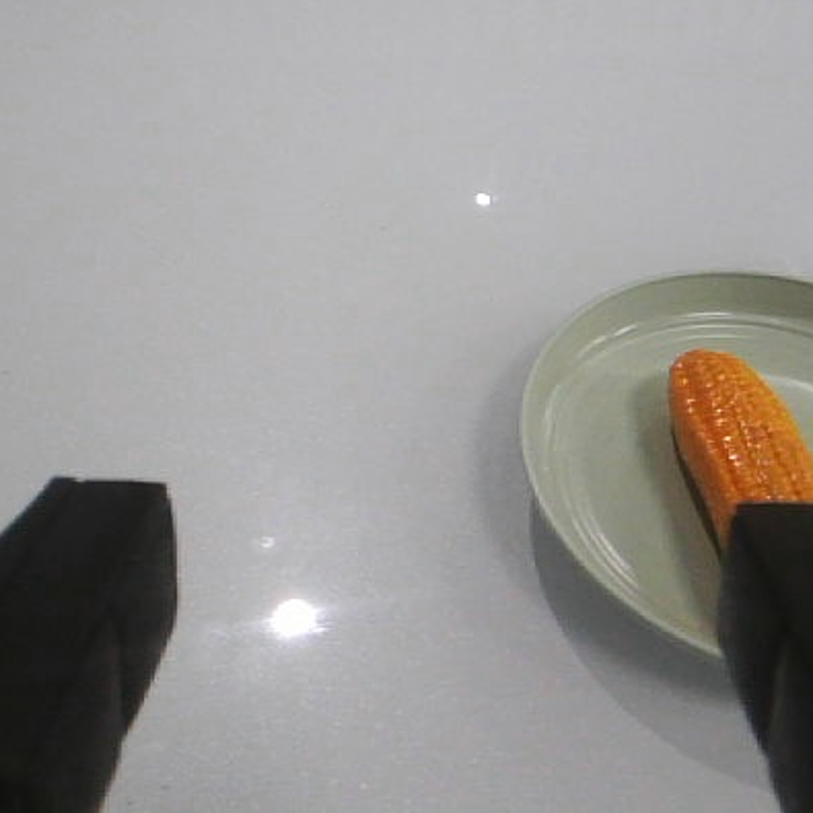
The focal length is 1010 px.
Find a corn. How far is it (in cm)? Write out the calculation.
Pixel: (741, 449)
Endpoints: (684, 458), (790, 412)
Apparent size = sqrt((790 - 684)^2 + (458 - 412)^2) = 116 px
Physical size ≈ 4.2 cm
Distance = focal length * physical size / apparent size = 1010 * 4.2 / 116 = 36.6 cm
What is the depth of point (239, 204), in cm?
53.4
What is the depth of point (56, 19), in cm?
68.0
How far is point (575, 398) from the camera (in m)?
0.412
